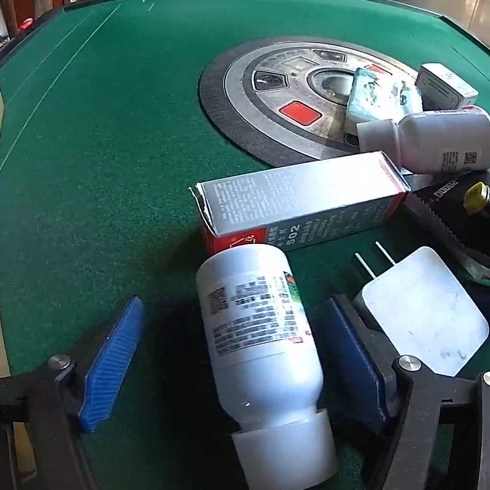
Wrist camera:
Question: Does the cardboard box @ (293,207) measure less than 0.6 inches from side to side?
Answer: no

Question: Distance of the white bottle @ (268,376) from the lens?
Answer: around 3.1 inches

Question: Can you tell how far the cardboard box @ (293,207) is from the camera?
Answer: around 4.7 inches

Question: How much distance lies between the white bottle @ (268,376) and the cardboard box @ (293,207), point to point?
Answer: around 2.5 inches

